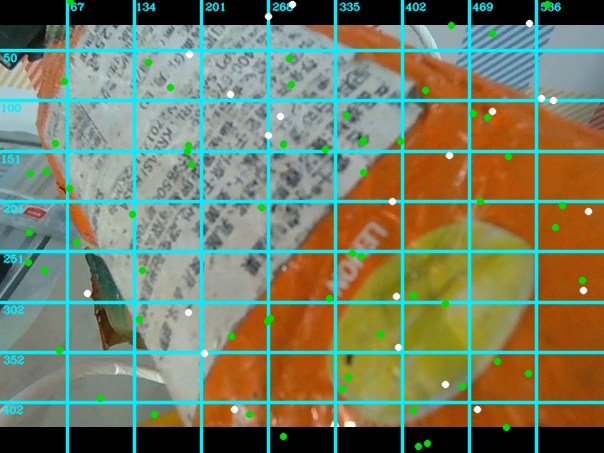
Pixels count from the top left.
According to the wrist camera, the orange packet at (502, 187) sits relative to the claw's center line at 5 centimetres up.
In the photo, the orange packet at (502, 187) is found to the right of the gripper.
